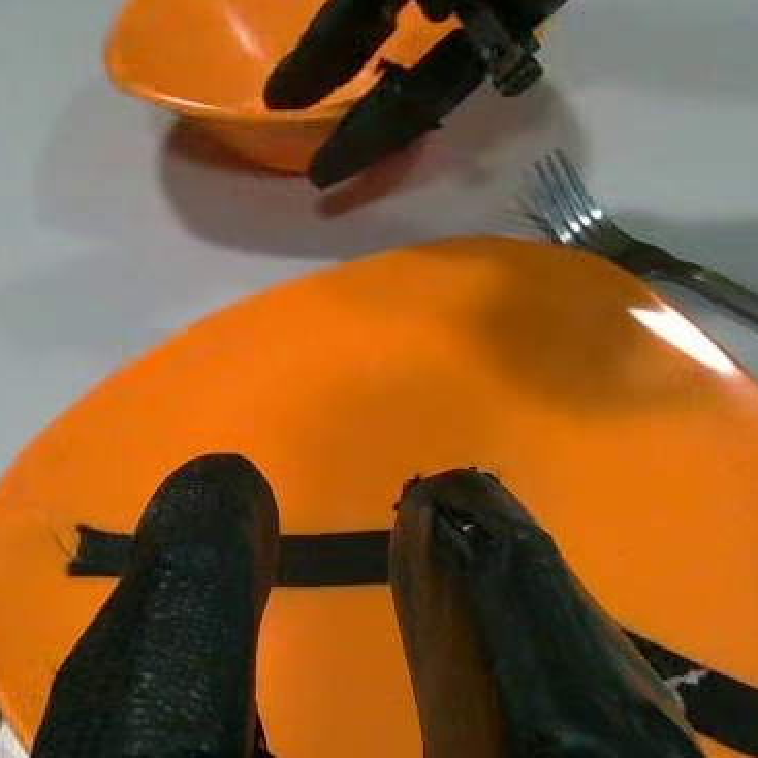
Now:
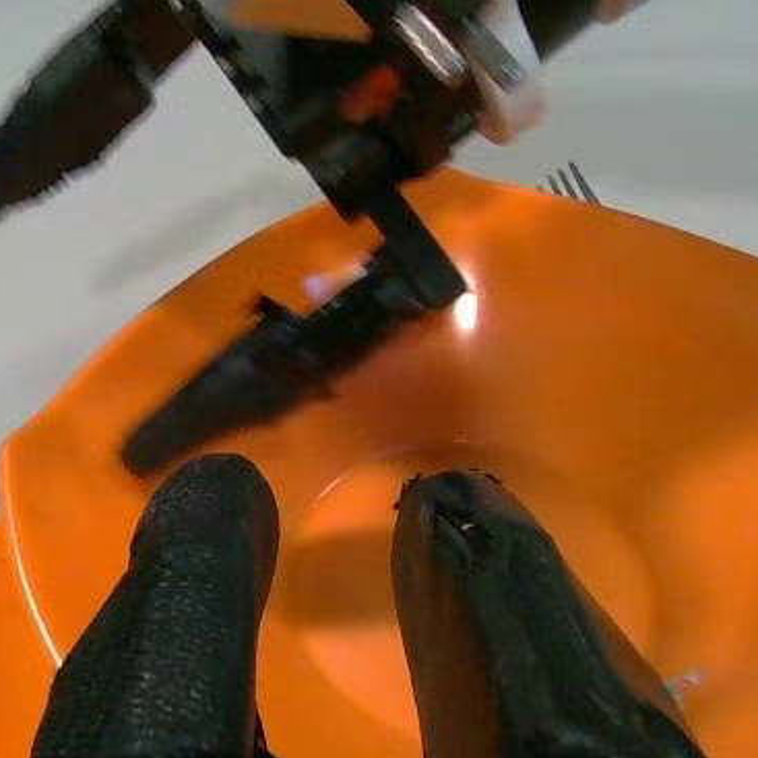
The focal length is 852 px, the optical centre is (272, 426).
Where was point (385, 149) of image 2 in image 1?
moved
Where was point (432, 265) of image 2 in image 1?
moved
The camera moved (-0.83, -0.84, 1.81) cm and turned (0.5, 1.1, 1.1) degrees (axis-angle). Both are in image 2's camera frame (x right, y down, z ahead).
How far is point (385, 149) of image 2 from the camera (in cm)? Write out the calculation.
Match in image 1: it moved, so can't triangulate
Depth: about 18.0 cm
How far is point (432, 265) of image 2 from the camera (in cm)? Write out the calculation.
Match in image 1: it moved, so can't triangulate
Depth: about 19.0 cm
